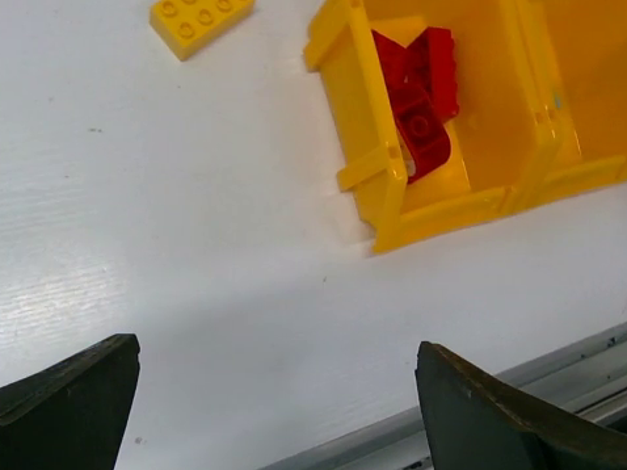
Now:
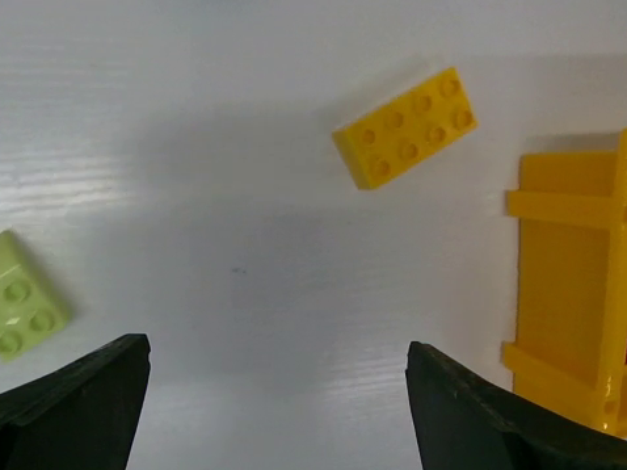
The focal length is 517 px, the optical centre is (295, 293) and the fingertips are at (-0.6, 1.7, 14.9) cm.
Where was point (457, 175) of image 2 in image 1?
[259, 45]
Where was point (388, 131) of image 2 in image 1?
[184, 3]
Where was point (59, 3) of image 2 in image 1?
out of view
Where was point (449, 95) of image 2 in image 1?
out of view
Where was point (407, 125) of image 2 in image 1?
out of view
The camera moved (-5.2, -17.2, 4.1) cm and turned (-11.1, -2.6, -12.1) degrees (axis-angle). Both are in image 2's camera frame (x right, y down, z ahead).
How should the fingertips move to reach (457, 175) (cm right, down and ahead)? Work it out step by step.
Same point in image 1: (259, 45)
Lens distortion: small
With the camera's turn undone = (259, 45) rotated by (11.1, 2.6, 12.1) degrees = (350, -92)
Parallax in y = -92 − 175 = -267 px
Pixels from centre = -92 − 293 = -385 px
Depth = (focal length × move down − pixels from centre × move ahead) ÷ parallax = (517 × (-17.2) − (-385) × 4.1) ÷ (-267) = (-8892.4 − (-1578.5)) ÷ (-267) = -7313.9 ÷ (-267) = 27.4 cm
Right of the camera = (x − centre x) × depth ÷ focal length = (457 − 295) × 27.4 ÷ 517 = 8.6 cm
Down from the camera = (y − centre y) × depth ÷ focal length = (175 − 293) × 27.4 ÷ 517 = -6.3 cm
From the fingertips = (right, down, depth) − fingertips = (8.6, -6.3, 27.4) − (-0.6, 1.7, 14.9) = (9.2, -8.0, 12.5) cm
Between the fingers? no
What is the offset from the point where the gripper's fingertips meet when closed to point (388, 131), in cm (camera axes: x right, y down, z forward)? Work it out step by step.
Same point in image 1: (184, 3)
Lens distortion: small
With the camera's turn undone = (184, 3) rotated by (11.1, 2.6, 12.1) degrees = (277, -162)
Parallax in y = -162 − 131 = -293 px
Pixels from centre = -162 − 293 = -455 px
Depth = (focal length × move down − pixels from centre × move ahead) ÷ parallax = (517 × (-17.2) − (-455) × 4.1) ÷ (-293) = (-8892.4 − (-1865.5)) ÷ (-293) = -7026.9 ÷ (-293) = 24.0 cm
Right of the camera = (x − centre x) × depth ÷ focal length = (388 − 295) × 24.0 ÷ 517 = 4.3 cm
Down from the camera = (y − centre y) × depth ÷ focal length = (131 − 293) × 24.0 ÷ 517 = -7.5 cm
From the fingertips = (right, down, depth) − fingertips = (4.3, -7.5, 24.0) − (-0.6, 1.7, 14.9) = (4.9, -9.2, 9.1) cm
Between the fingers? no
